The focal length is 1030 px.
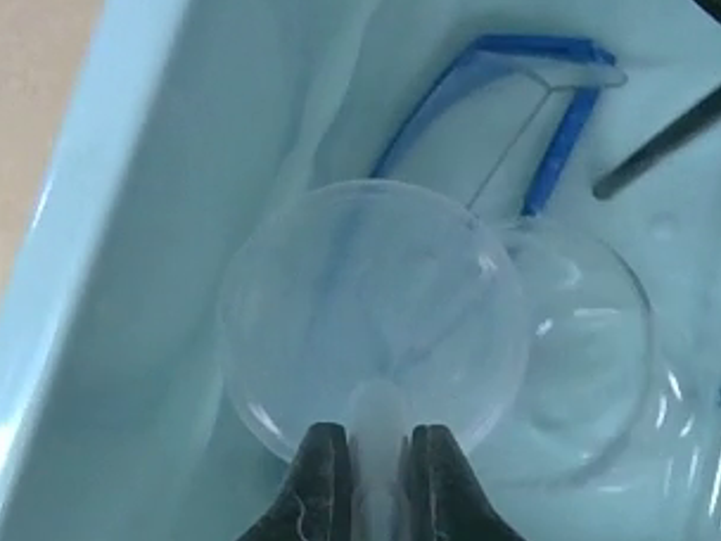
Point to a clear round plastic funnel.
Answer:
[378, 319]

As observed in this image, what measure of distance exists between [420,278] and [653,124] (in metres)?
0.112

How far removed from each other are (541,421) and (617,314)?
0.117 ft

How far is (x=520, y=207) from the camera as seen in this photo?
0.277 metres

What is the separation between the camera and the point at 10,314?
146 mm

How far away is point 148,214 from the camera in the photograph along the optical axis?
0.156m

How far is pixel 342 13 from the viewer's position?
0.711 feet

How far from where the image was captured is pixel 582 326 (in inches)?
10.91

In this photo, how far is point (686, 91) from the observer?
10.60 inches

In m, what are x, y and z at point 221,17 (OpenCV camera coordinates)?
(-0.020, -0.036, 0.152)

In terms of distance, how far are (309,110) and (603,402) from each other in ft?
0.386

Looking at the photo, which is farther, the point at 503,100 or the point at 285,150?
the point at 503,100

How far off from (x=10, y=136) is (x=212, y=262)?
0.122 meters

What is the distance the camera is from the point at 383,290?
0.618 ft

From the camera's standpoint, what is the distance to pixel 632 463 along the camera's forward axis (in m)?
0.279

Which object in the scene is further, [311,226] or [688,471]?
[688,471]

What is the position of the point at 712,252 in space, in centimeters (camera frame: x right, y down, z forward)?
(9.4, -0.5, 27.1)

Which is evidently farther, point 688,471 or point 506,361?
point 688,471

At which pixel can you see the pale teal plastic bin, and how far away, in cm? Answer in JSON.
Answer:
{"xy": [81, 228], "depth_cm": 14.3}
